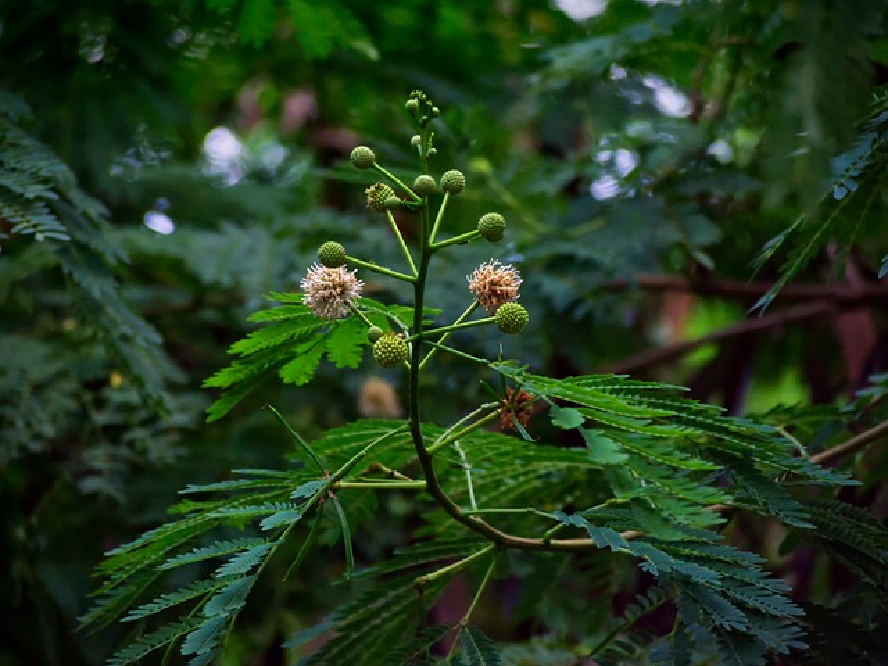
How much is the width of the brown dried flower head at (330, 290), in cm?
around 2.1 centimeters
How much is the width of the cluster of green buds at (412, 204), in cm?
around 6.6 centimeters
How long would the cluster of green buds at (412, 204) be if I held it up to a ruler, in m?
around 0.094 meters
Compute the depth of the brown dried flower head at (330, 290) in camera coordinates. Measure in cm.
around 49.8 centimeters
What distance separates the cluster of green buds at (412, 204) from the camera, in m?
around 0.472 meters
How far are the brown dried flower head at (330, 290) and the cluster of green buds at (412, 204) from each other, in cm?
around 4.8 centimeters
